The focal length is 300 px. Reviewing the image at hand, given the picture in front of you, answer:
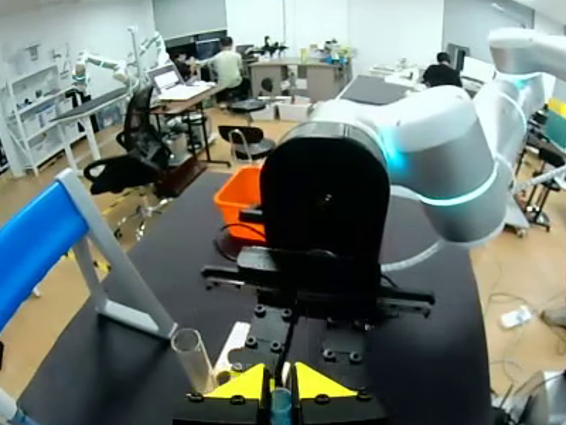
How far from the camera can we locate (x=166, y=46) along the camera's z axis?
5250 mm

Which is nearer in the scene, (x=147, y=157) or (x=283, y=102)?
(x=147, y=157)

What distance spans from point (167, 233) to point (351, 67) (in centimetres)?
478.3

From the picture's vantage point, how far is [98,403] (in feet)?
0.982

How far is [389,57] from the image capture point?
423.8cm

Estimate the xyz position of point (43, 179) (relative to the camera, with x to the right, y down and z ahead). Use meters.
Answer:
(-3.077, -0.560, 2.971)

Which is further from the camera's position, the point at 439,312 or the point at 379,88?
the point at 379,88

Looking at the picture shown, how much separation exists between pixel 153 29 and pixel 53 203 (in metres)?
6.567

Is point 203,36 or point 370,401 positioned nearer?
point 370,401

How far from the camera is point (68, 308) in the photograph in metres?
1.346

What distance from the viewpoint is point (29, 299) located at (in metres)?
1.373

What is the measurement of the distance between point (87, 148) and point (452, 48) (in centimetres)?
580.8

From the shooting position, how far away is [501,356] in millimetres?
1047

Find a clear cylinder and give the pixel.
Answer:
(190, 360)

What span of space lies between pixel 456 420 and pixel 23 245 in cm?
54.7

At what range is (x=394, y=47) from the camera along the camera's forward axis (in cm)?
412.8

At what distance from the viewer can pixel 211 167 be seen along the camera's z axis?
265.2 centimetres

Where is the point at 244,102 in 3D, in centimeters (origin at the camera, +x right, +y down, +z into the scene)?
(-35.8, -104.3, 269.4)

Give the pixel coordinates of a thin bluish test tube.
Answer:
[282, 417]
